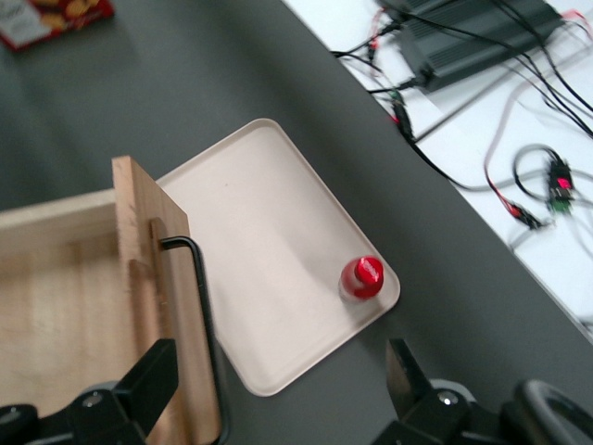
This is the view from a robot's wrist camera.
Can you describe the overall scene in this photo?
A dark grey table holds a light-coloured tray and an open wooden box or drawer, with black gripper parts showing along the bottom edge. Part of a red package is visible in the top left corner. In the upper right, a white surface is covered with black and red cables and electronic equipment.
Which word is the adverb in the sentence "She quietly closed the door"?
The adverb is "quietly".
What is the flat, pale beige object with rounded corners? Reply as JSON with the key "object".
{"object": "tray"}
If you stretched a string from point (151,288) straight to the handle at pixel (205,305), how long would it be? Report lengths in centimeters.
They're about 4.4 cm apart.
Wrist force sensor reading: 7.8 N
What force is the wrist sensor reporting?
The wrist sensor is reporting a force of 7.8 N.
